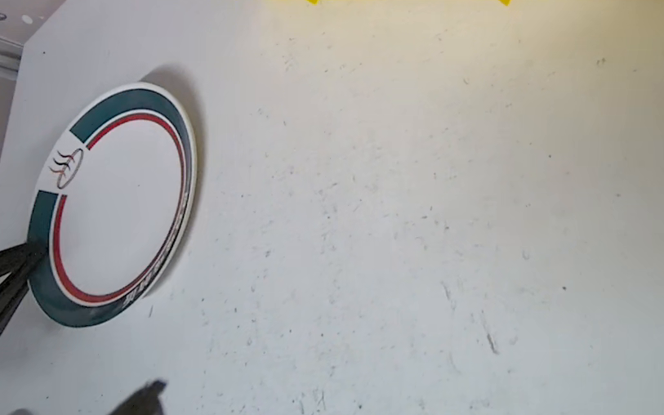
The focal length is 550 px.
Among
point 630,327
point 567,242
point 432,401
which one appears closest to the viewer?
point 630,327

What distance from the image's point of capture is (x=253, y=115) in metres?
0.406

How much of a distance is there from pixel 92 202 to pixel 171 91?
4.92 inches

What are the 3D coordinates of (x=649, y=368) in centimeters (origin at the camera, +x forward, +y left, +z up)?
(19.1, -11.4, -5.4)

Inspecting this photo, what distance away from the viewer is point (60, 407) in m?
0.541

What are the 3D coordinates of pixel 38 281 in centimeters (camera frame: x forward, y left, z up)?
(56.4, 24.8, -5.2)

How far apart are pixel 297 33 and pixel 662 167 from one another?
263 mm

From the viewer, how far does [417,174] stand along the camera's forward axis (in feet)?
0.934

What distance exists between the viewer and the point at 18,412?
1.993 ft

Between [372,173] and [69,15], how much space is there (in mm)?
608

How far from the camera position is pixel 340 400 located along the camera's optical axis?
0.305m

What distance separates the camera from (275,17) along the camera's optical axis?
406 mm

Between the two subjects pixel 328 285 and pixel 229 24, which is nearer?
pixel 328 285

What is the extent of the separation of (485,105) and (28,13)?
0.788 metres

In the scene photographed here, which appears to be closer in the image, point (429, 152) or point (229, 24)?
point (429, 152)

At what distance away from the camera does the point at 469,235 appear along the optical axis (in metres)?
0.256

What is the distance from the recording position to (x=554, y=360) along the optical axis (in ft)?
0.720

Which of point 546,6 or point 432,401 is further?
point 432,401

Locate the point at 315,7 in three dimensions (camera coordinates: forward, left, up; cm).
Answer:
(37.2, 1.0, 12.9)

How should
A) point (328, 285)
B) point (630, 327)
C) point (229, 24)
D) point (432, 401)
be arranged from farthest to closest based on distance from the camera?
point (229, 24)
point (328, 285)
point (432, 401)
point (630, 327)

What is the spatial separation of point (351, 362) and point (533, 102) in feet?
0.507

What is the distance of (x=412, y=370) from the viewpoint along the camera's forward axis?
27.2cm

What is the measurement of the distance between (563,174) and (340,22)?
187 mm
